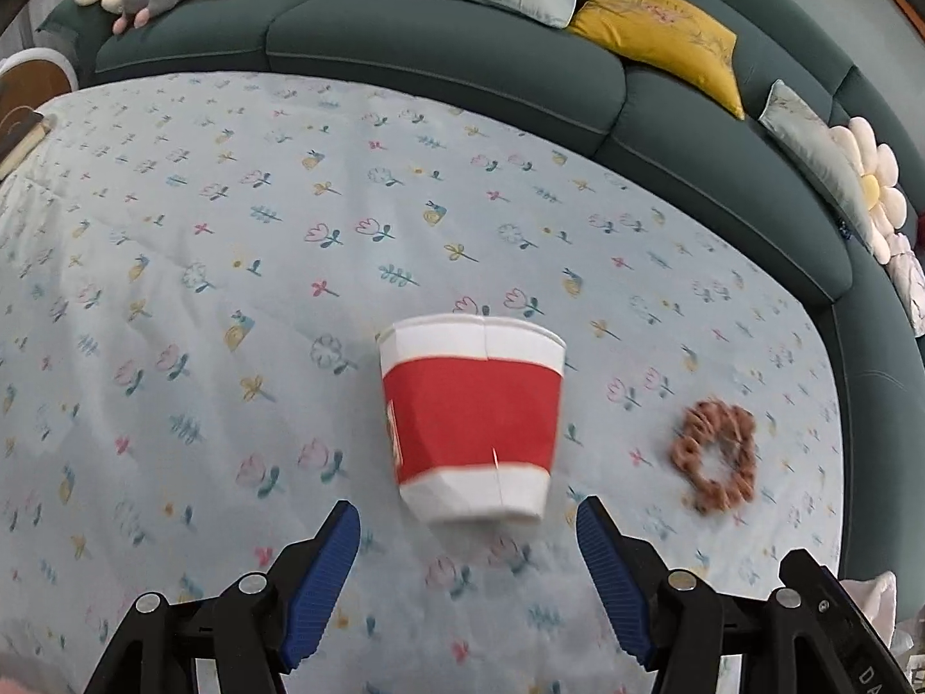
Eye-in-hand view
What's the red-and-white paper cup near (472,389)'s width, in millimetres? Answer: around 73mm
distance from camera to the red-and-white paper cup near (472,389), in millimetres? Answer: around 159mm
